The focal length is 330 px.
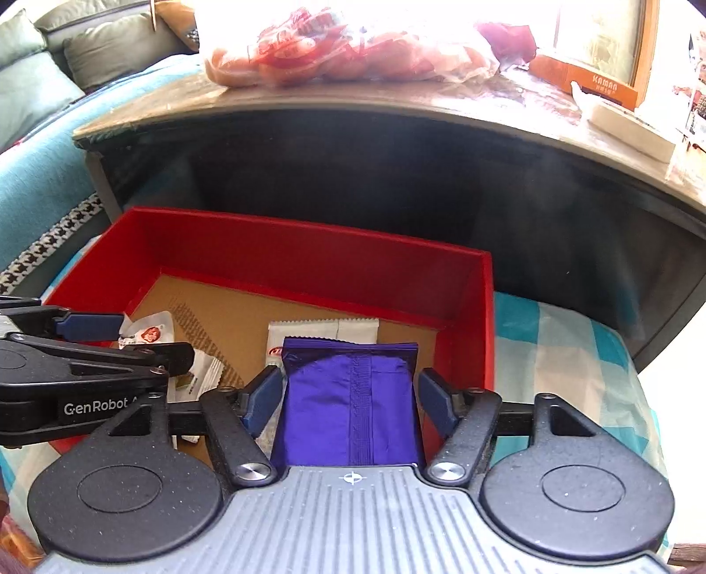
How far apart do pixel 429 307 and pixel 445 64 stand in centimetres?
18.4

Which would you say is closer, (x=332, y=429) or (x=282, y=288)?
(x=332, y=429)

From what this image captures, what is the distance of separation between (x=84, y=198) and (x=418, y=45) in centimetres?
39.2

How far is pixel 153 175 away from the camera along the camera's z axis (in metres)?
0.243

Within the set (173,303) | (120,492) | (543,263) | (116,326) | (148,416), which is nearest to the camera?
(120,492)

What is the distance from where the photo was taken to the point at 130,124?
192 mm

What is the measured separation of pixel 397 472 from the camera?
5.8cm

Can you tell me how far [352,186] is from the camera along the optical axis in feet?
0.684

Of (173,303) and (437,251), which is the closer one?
(437,251)

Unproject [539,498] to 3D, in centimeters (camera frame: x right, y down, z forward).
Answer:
(3.4, 3.6, 4.4)

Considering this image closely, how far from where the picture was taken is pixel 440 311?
0.717ft

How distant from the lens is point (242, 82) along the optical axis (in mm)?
193

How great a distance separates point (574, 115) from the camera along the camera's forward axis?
0.188 m

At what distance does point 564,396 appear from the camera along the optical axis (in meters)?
0.183

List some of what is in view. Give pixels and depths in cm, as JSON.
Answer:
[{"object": "red box", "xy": [309, 262], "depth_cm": 22.0}, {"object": "purple snack packet", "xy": [350, 404], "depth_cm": 12.5}, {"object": "white sachet", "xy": [325, 328], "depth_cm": 21.0}]

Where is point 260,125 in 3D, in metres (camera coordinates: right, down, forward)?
(-0.058, -0.109, 0.182)

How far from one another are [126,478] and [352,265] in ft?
0.595

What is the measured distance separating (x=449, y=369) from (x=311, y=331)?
91mm
